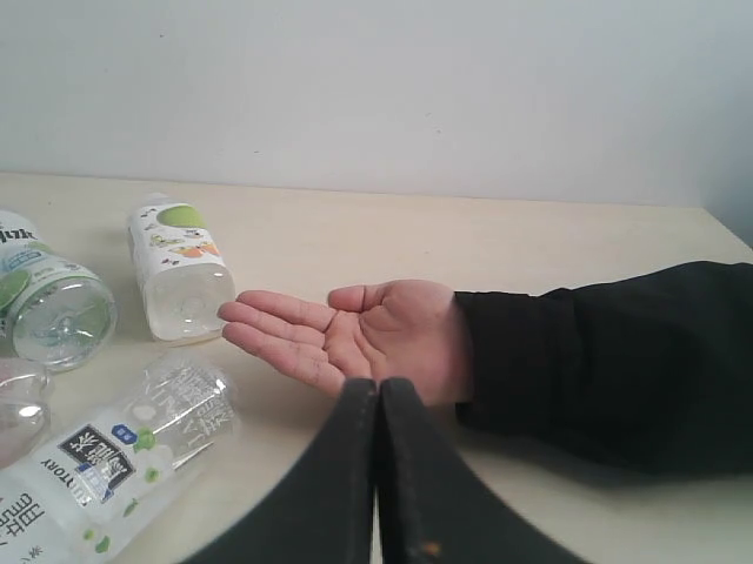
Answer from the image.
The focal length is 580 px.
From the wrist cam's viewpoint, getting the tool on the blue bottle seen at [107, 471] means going down.
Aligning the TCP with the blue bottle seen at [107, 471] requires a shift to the left.
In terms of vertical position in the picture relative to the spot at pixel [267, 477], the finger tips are further up.
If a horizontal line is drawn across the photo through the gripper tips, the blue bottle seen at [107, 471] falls below it.
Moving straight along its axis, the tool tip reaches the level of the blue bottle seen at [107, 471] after 116 millimetres.
